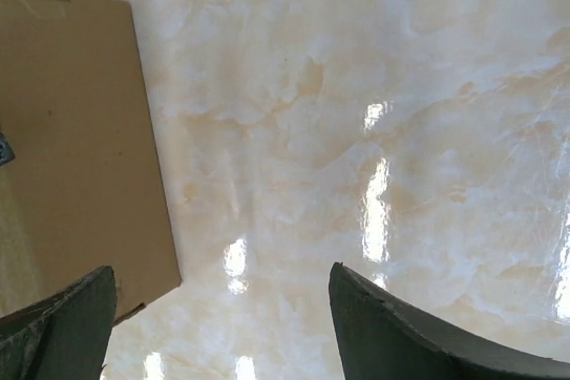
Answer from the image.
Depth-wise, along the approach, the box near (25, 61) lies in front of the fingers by 11.3 cm.
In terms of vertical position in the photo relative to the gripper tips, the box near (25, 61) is further up.
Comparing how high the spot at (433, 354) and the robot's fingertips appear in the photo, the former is lower.
